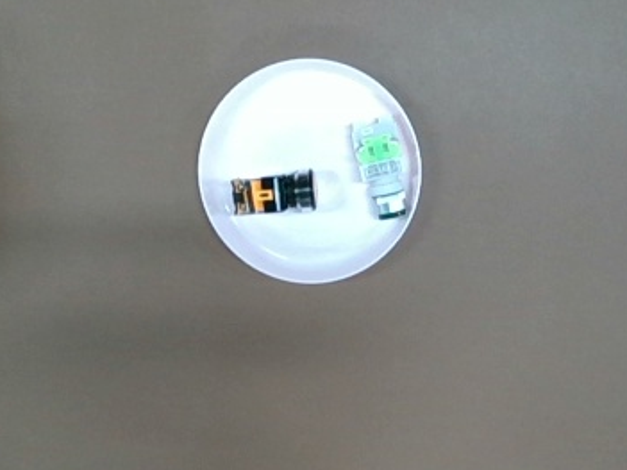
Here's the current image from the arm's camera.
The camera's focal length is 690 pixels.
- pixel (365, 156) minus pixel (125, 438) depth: -8.7 centimeters
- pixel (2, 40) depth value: 59.7 centimeters
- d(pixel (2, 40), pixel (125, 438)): 36.7 centimeters
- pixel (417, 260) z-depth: 59.3 centimeters
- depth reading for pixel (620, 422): 59.8 centimeters
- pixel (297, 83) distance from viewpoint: 57.3 centimeters
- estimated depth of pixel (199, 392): 62.9 centimeters
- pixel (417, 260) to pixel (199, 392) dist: 23.1 centimeters
